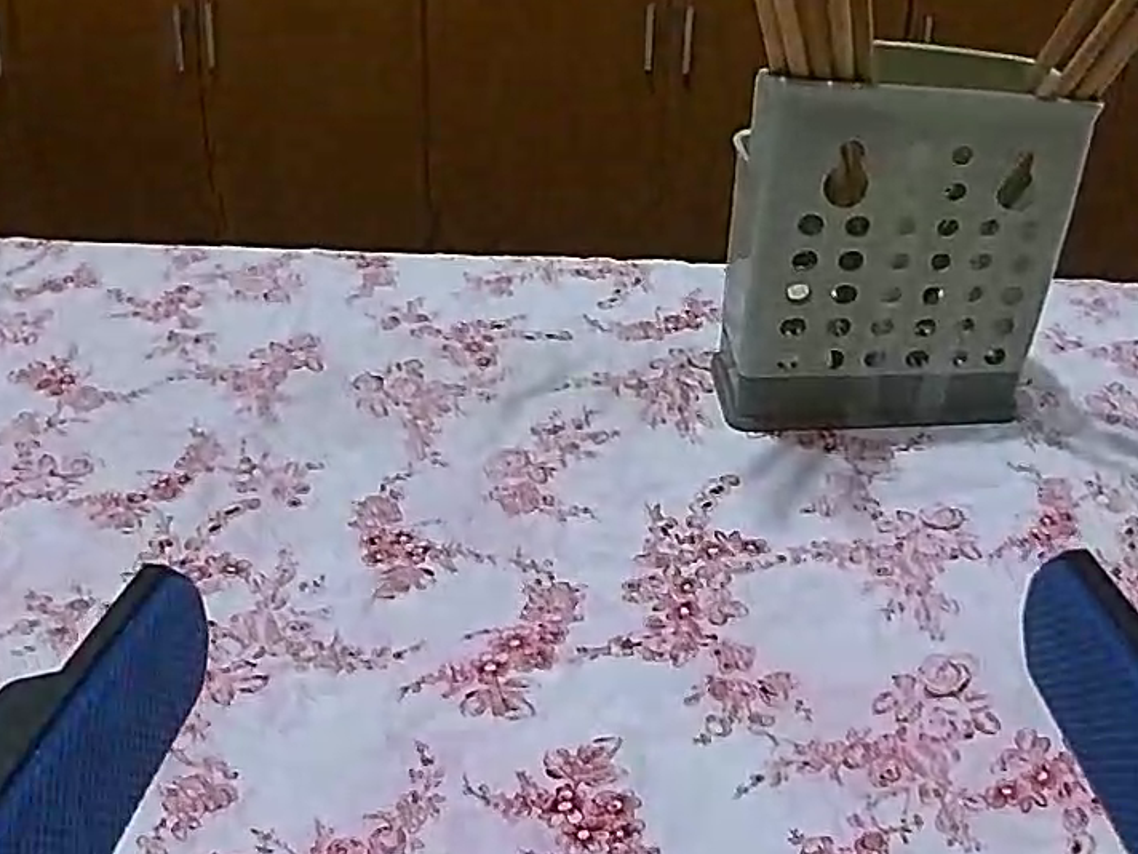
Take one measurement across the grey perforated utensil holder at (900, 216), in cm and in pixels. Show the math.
Physical size ≈ 15.6 cm
Opposite edges: (888, 425), (925, 47)
Size in pixels = sqrt((925 - 888)^2 + (425 - 47)^2) = 380 px
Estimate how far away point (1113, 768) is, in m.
0.086
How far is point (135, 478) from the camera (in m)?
0.331
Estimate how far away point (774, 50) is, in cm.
32.2
